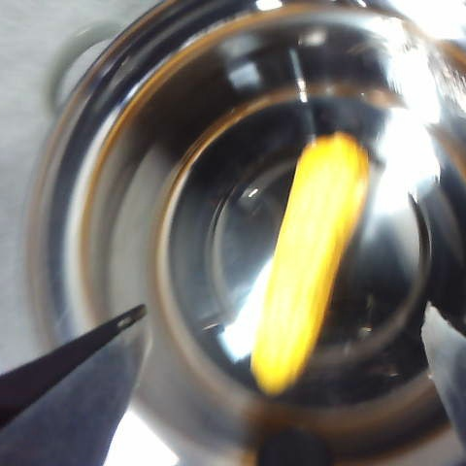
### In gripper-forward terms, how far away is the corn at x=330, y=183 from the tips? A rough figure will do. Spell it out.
Ten centimetres.

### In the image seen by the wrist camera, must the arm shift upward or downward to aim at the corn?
Up.

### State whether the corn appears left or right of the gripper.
Right.

